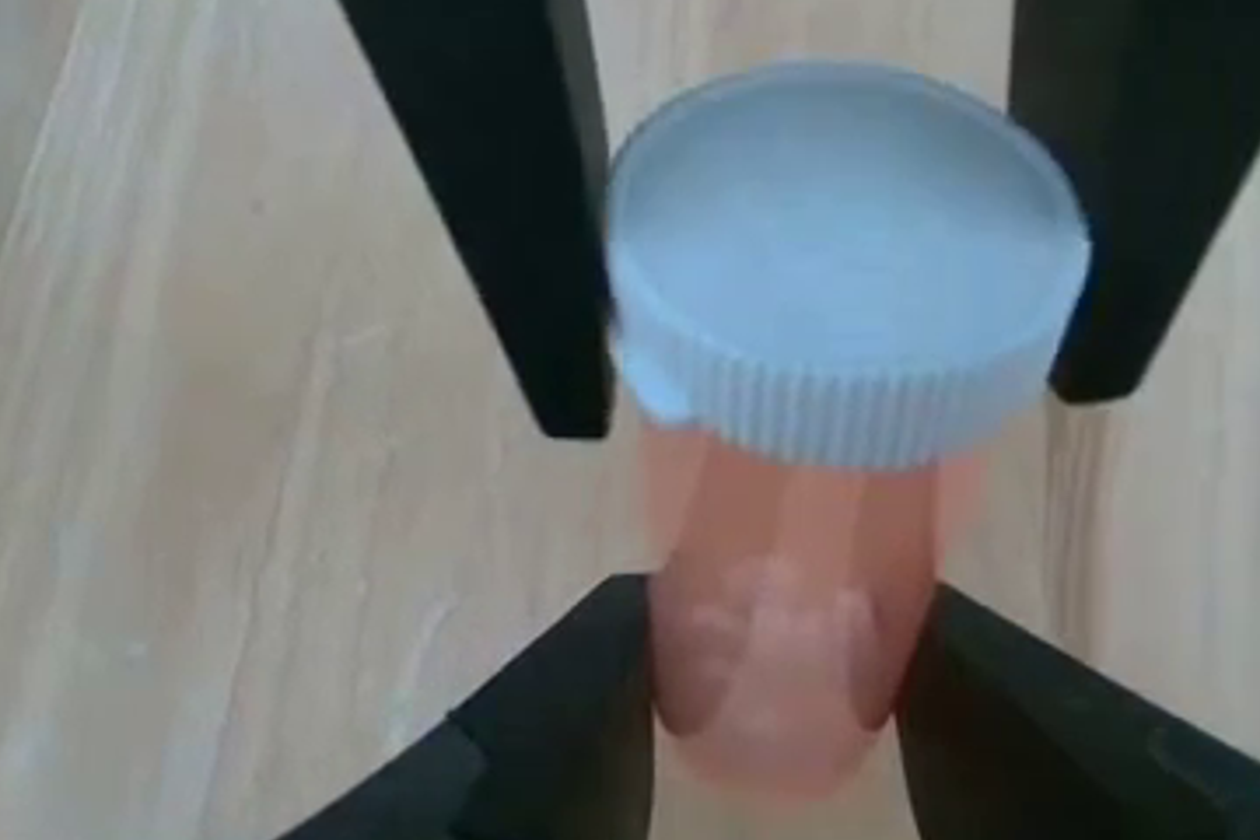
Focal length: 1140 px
open gripper how much for the pink medicine bottle at (848,229) in centimeters? Just the number.
2.1

Can you tell how far the pink medicine bottle at (848,229) is from the camera in centimeters? Just the number.
5.8

